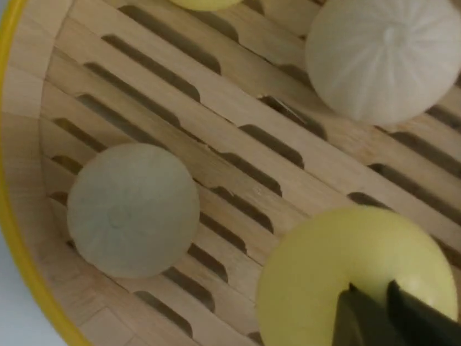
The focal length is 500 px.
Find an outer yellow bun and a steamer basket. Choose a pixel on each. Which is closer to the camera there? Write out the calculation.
Outer yellow bun: at (359, 246), depth ≈ 11.5 cm
Steamer basket: at (118, 70), depth ≈ 21.8 cm
Compare the depths: 11.5 < 21.8
Closer to the camera: outer yellow bun
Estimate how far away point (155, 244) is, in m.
0.190
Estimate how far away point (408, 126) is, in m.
0.191
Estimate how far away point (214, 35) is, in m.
0.208
